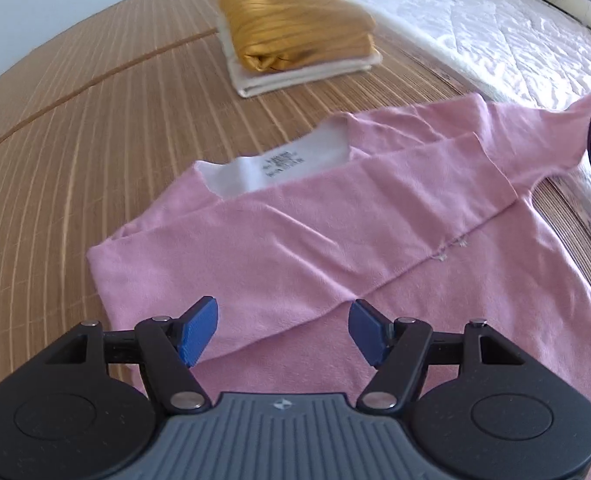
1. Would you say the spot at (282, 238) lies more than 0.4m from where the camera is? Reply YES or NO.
NO
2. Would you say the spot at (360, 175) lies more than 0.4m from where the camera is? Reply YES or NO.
NO
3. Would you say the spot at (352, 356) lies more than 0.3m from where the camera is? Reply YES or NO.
NO
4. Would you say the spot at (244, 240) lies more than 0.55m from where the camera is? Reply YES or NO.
NO
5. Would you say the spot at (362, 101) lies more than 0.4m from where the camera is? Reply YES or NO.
NO
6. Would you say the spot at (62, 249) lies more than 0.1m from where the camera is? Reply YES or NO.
YES
